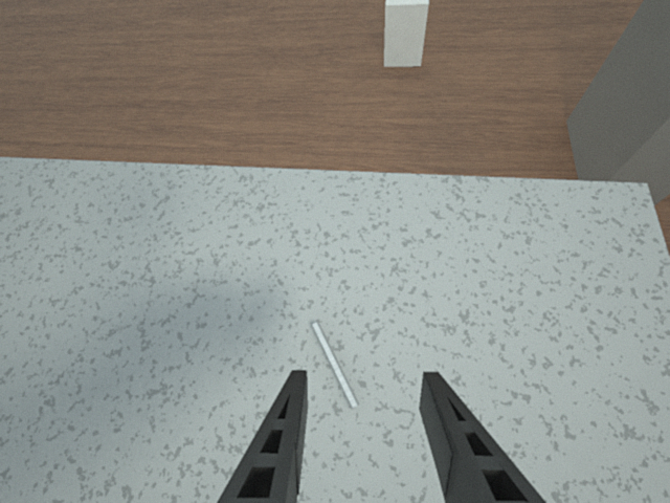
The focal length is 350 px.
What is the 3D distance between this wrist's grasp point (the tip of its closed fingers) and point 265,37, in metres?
2.308

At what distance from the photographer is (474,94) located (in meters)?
1.626

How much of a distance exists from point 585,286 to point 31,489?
1.476ft

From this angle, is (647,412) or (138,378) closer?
(647,412)

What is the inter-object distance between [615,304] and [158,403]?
1.199 ft

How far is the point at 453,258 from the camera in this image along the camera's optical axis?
300mm

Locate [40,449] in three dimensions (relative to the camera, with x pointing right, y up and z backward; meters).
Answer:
(-0.227, -0.152, -0.267)

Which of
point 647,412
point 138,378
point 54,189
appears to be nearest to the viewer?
point 647,412

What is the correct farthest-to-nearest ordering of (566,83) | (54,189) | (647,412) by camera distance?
(566,83) > (54,189) > (647,412)

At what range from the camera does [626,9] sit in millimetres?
1775

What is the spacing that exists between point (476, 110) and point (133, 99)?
177.3 centimetres

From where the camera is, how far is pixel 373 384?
26.2 centimetres

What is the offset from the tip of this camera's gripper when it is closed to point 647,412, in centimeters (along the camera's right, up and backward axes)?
(20.4, -6.3, -11.9)

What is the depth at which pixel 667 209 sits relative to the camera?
1276 mm

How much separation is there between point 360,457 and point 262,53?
213.8 centimetres

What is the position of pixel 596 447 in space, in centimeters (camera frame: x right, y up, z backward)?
(17.4, -13.1, -23.1)

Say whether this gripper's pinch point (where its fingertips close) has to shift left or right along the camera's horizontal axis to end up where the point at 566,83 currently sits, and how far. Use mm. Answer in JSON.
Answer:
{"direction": "right", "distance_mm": 1062}

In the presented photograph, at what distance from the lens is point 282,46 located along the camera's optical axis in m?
1.938

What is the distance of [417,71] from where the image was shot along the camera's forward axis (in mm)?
1736

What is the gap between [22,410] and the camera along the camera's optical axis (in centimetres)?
28.1

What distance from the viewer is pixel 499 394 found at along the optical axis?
25.0 cm

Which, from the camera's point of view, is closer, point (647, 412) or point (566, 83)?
point (647, 412)

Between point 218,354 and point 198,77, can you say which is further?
point 198,77

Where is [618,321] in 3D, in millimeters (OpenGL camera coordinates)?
(216, -53, -264)

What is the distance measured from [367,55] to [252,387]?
195.0 cm

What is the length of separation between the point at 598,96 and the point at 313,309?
1519 mm

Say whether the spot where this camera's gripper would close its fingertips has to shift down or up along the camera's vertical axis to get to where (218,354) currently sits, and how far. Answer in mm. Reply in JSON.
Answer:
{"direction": "down", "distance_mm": 38}
